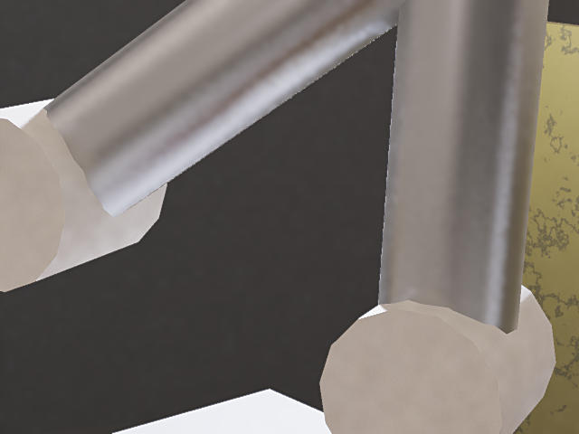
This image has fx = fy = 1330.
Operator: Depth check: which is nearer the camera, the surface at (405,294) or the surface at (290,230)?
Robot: the surface at (405,294)
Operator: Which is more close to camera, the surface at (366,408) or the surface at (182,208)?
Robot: the surface at (366,408)
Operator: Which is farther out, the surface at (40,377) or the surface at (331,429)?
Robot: the surface at (40,377)
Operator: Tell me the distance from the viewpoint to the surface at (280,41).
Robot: about 27.4 in
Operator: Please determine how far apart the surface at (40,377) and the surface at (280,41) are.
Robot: about 106.6 in
